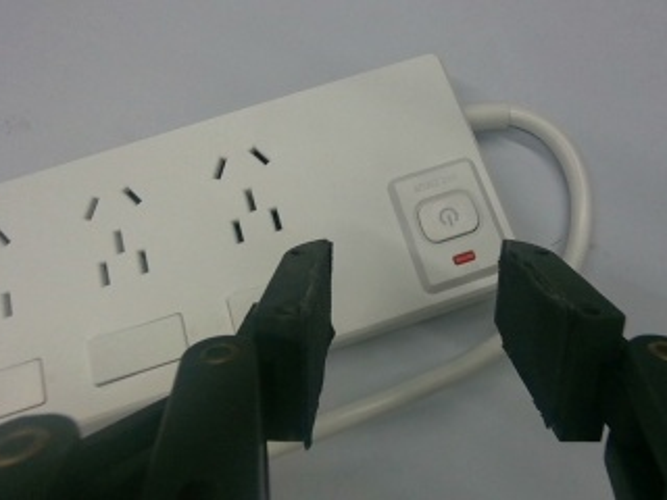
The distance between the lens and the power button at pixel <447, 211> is 13.9 cm.
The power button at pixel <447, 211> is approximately 1.7 cm in width.
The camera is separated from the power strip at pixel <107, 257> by 14.2 cm.
